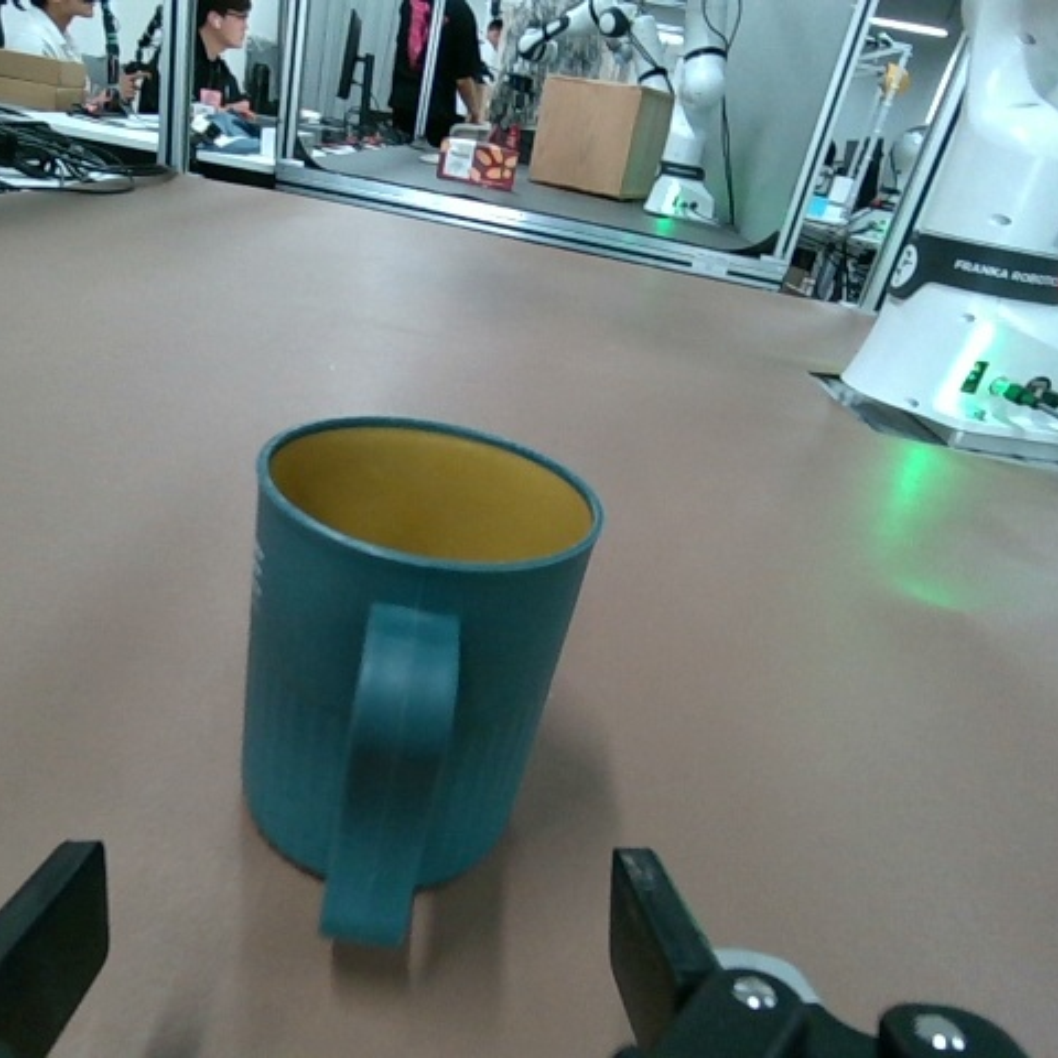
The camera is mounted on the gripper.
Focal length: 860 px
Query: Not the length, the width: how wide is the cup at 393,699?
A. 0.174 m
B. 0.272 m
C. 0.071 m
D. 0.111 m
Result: C. 0.071 m
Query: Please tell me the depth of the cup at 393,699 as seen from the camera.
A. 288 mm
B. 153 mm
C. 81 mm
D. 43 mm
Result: B. 153 mm
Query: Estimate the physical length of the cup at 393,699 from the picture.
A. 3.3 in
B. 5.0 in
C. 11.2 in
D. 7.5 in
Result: B. 5.0 in
